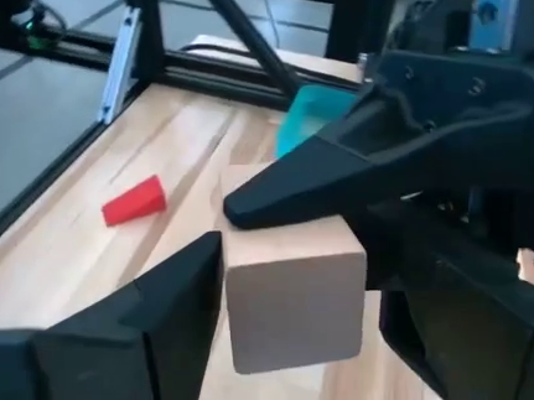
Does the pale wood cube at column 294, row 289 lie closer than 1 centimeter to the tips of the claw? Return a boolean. false
